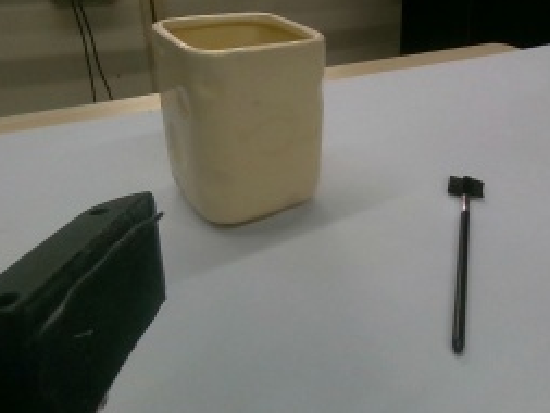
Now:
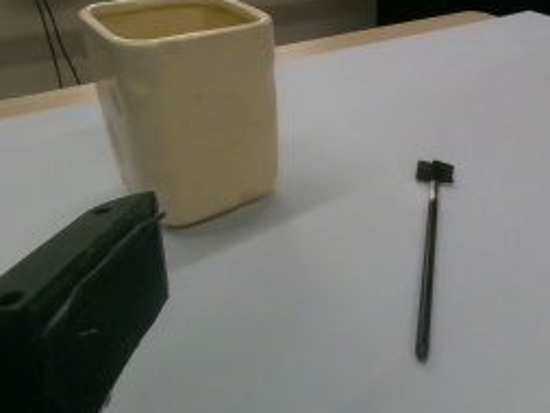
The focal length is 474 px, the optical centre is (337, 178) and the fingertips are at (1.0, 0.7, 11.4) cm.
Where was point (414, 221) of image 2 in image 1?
[446, 230]
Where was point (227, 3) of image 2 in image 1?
[281, 22]
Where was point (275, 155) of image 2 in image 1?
[318, 164]
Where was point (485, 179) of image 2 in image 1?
[514, 195]
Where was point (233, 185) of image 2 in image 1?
[280, 189]
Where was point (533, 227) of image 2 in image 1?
out of view
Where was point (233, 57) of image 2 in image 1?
[290, 69]
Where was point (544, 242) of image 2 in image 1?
out of view
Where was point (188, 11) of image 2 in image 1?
[244, 30]
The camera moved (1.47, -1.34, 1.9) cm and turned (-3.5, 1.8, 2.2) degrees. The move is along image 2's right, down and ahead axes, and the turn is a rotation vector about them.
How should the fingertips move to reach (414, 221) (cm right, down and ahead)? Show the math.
Same point in image 1: (446, 230)
Lens distortion: small
Corrected for the turn = (446, 230) rotated by (3.5, -1.8, -2.2) degrees = (431, 197)
Shift in y = 197 - 221 = -24 px
Pixels from centre = 197 - 178 = 19 px
Depth = (focal length × move down - pixels from centre × move ahead) / shift = (474 × (-1.34) - 19 × 1.9) / (-24) = (-635.16 - 36.1) / (-24) = -671.26 / (-24) = 28.0 cm
Right of the camera = (x - centre x) × depth / focal length = (414 - 337) × 28.0 / 474 = 4.5 cm
Down from the camera = (y - centre y) × depth / focal length = (221 - 178) × 28.0 / 474 = 2.5 cm
From the fingertips = (right, down, depth) - fingertips = (4.5, 2.5, 28.0) - (1.0, 0.7, 11.4) = (3.5, 1.8, 16.6) cm
Between the fingers? no
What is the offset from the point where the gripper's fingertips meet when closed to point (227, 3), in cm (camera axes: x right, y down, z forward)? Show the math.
Same point in image 1: (281, 22)
Lens distortion: small
Corrected for the turn = (281, 22) rotated by (3.5, -1.8, -2.2) degrees = (258, -9)
Shift in x = 258 - 227 = 31 px
Pixels from centre = 258 - 337 = -79 px
Depth = (focal length × move right - pixels from centre × move ahead) / shift = (474 × 1.47 - (-79) × 1.9) / 31 = (696.78 - (-150.1)) / 31 = 846.88 / 31 = 27.3 cm
Right of the camera = (x - centre x) × depth / focal length = (227 - 337) × 27.3 / 474 = -6.3 cm
Down from the camera = (y - centre y) × depth / focal length = (3 - 178) × 27.3 / 474 = -10.1 cm
From the fingertips = (right, down, depth) - fingertips = (-6.3, -10.1, 27.3) - (1.0, 0.7, 11.4) = (-7.3, -10.8, 15.9) cm
Between the fingers? no
